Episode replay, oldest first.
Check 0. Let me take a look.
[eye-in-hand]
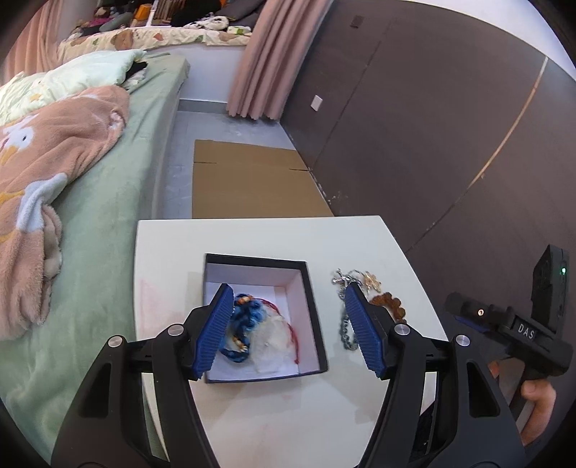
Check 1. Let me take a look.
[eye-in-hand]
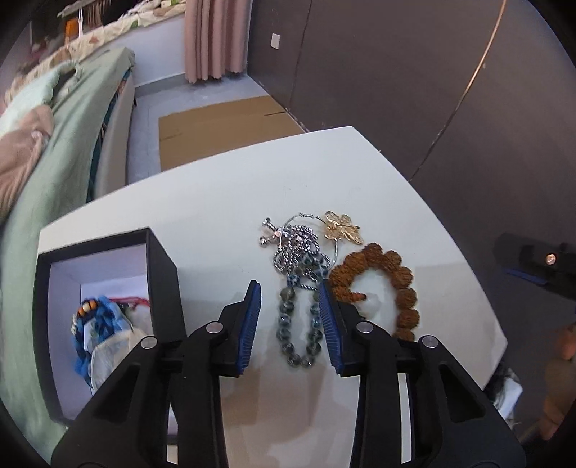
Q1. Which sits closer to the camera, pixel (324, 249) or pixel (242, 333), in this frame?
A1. That would be pixel (242, 333).

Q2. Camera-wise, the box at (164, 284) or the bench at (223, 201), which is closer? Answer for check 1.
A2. the box

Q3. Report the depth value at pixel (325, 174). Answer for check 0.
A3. Its depth is about 1.195 m.

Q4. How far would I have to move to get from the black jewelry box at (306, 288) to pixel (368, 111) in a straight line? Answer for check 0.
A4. 0.975 m

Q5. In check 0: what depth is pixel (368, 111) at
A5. Around 0.884 m.

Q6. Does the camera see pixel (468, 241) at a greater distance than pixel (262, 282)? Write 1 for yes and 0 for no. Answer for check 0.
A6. 1

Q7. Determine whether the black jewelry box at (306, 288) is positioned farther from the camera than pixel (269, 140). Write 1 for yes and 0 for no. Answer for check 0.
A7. 0

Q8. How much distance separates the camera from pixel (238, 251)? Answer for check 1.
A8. Maybe 0.172 m.

